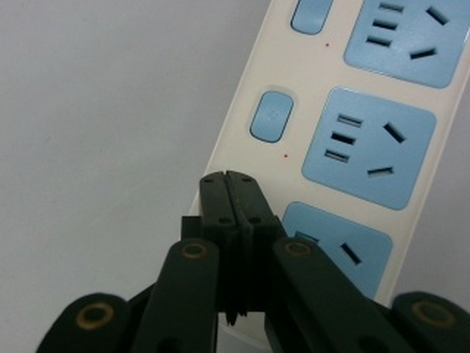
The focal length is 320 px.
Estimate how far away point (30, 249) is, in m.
0.158
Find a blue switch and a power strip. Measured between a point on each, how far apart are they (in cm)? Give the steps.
Blue switch: at (273, 109), depth ~ 11.3 cm
Power strip: at (337, 128), depth ~ 10.7 cm
Offset in the image plane ~ 2.2 cm
Depth offset = 11.3 - 10.7 = 0.6 cm
Total distance = sqrt(offset in the image plane**2 + depth offset**2) = sqrt(2.2**2 + 0.6**2) = 2.3 cm
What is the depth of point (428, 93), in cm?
10.3
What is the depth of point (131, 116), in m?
0.157
